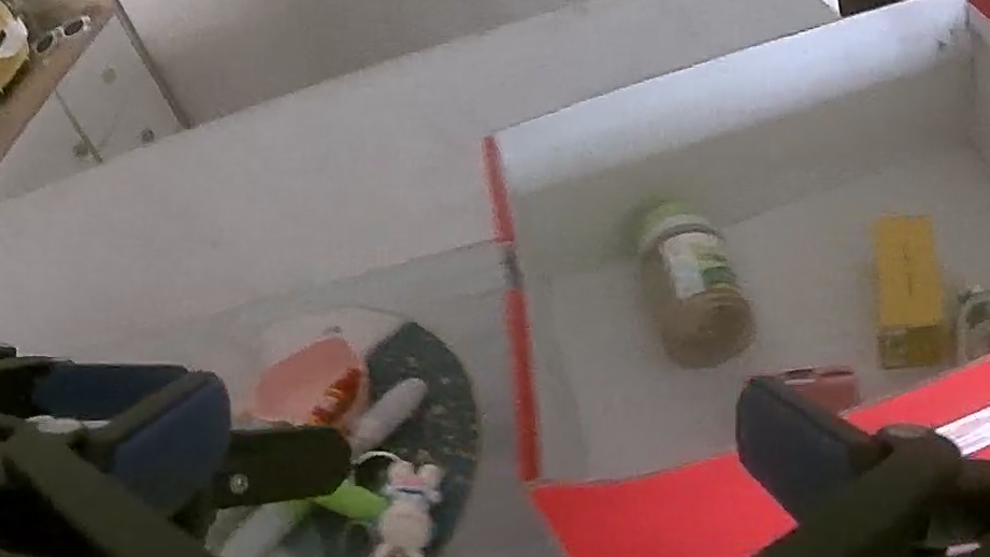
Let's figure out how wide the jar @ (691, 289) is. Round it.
5cm.
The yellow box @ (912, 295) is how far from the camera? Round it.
33cm.
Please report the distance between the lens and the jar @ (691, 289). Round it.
36cm.
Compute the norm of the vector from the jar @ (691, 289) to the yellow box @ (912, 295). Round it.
10cm.
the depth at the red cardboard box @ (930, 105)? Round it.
41cm.
